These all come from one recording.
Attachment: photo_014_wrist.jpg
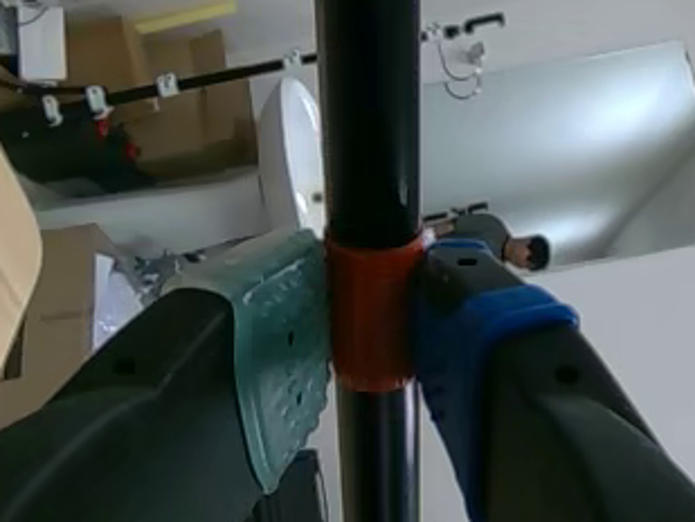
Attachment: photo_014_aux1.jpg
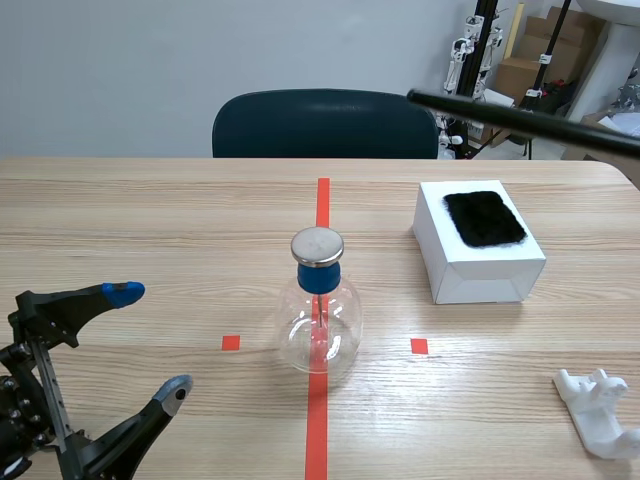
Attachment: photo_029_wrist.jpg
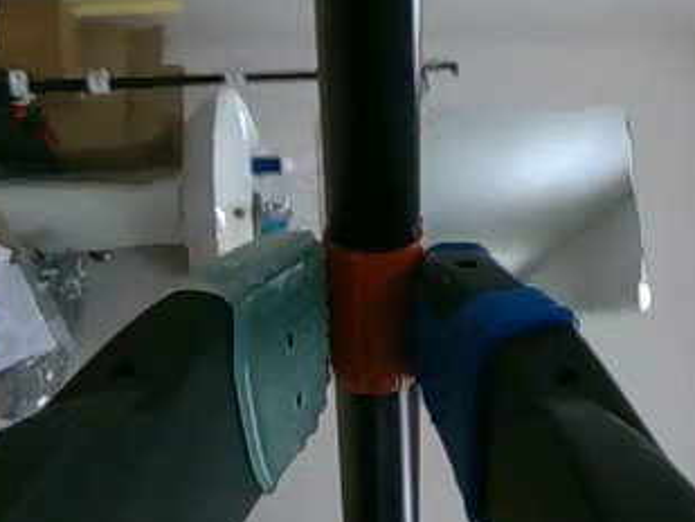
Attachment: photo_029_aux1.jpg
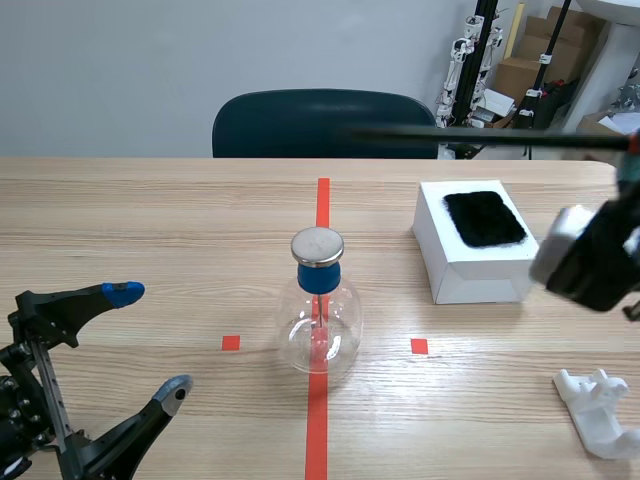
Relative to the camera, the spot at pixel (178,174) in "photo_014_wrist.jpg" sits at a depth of 2.6 m.
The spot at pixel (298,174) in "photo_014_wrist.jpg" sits 2.3 m from the camera.
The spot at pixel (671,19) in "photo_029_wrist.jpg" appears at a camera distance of 2.5 m.
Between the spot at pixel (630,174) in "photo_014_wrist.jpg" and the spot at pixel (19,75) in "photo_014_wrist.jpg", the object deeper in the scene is the spot at pixel (630,174) in "photo_014_wrist.jpg".
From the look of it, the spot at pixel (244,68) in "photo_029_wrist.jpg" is 2.6 m from the camera.
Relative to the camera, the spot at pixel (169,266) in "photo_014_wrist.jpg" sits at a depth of 2.4 m.
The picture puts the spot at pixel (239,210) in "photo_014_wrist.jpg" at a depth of 2.4 m.
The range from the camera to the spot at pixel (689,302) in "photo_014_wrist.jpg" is 2.5 m.
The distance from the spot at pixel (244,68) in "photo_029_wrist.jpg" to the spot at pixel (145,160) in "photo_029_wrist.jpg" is 0.4 m.
